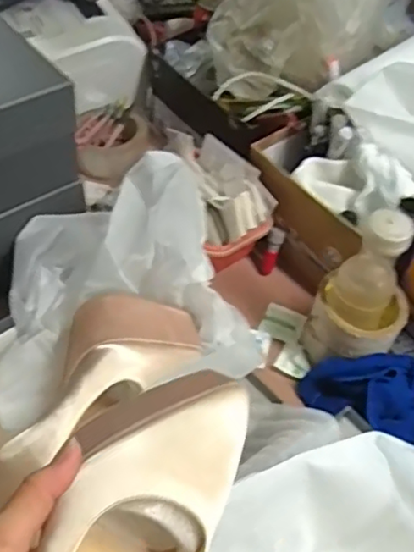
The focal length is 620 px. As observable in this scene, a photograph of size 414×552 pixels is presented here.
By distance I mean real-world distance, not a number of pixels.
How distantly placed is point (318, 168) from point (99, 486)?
48.7 centimetres

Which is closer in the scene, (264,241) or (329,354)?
(329,354)

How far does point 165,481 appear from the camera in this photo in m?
0.30

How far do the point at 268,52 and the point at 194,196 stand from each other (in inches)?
8.68

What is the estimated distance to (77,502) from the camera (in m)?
0.29

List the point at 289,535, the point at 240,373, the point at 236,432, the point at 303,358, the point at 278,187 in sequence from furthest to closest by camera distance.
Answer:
the point at 278,187, the point at 303,358, the point at 240,373, the point at 289,535, the point at 236,432

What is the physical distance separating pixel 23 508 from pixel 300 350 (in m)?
0.41

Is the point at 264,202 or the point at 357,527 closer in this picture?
the point at 357,527

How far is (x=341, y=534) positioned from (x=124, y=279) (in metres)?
0.29

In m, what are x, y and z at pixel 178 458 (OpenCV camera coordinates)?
(-0.014, 0.092, 0.308)

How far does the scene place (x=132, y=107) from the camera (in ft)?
2.78

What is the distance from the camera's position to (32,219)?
2.064ft

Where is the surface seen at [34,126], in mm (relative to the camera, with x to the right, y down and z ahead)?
(-152, -131, 555)

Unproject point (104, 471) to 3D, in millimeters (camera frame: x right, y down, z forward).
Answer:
(-51, 97, 304)

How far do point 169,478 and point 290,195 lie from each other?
1.546 ft

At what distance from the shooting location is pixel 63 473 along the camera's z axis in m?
0.30

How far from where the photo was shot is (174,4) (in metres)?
1.07

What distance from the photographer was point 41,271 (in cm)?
61.0

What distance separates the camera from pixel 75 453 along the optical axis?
12.14 inches

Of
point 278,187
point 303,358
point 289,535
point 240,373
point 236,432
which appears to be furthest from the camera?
point 278,187

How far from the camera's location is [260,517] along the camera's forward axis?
41.7cm

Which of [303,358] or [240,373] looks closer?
[240,373]

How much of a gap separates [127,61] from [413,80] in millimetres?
363
